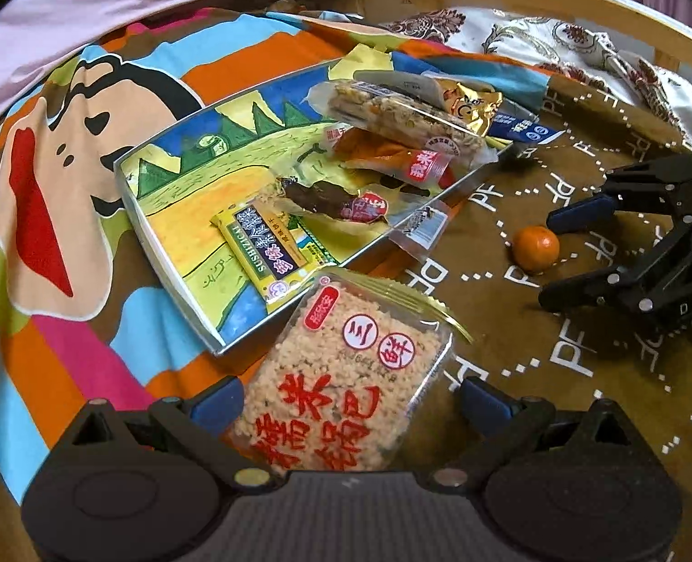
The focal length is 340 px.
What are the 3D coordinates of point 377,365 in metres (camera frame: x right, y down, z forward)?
(0.014, 0.036, 0.141)

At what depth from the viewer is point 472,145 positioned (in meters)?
0.22

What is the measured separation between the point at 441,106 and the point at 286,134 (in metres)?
0.16

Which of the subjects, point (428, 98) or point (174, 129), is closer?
point (428, 98)

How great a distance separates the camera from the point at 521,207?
23.3cm

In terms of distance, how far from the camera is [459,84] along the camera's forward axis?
0.27 m

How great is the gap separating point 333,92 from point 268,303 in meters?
0.16

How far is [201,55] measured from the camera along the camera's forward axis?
34.0 centimetres

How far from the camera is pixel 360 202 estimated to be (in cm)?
20.6

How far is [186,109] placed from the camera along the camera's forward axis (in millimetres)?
318

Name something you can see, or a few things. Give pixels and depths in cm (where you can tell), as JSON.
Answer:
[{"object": "striped cartoon blanket", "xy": [53, 200]}, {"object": "tray", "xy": [167, 250], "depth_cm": 23.3}, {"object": "rice cake pack", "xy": [345, 382], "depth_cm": 13.9}]

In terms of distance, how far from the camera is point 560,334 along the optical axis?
15.8cm

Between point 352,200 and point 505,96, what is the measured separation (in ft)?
0.88

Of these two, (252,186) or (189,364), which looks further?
(252,186)

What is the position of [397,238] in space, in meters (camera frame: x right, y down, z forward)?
(0.028, -0.023, 0.179)

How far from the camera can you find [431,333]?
0.475ft

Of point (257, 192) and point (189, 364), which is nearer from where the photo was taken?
point (189, 364)

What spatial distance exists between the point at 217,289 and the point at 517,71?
0.38m
